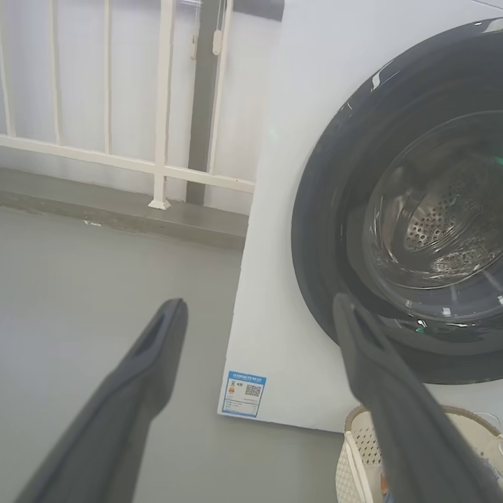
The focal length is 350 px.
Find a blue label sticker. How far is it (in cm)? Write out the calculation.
Pixel: (244, 392)
Edges: (225, 391), (261, 398)
Size in pixels = sqrt((261 - 225)^2 + (398 - 391)^2) = 37 px
Actual size ≈ 6.4 cm
Depth = focal length * actual size / size in pixels = 350 * 6.4 / 37 = 60.5 cm
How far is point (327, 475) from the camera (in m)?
0.588
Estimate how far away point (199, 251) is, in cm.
120.4
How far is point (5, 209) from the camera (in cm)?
121.4
